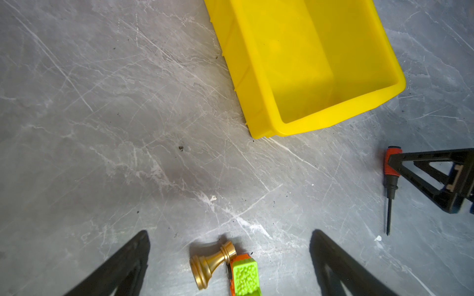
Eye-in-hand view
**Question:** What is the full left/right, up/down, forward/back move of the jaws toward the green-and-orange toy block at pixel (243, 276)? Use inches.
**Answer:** To get to the green-and-orange toy block at pixel (243, 276): 0.5 inches to the right, 3.6 inches down and 1.1 inches forward.

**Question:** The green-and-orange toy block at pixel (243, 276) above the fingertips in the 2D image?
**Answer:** No.

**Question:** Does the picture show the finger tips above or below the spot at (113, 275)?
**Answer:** In the picture, the finger tips are above the spot at (113, 275).

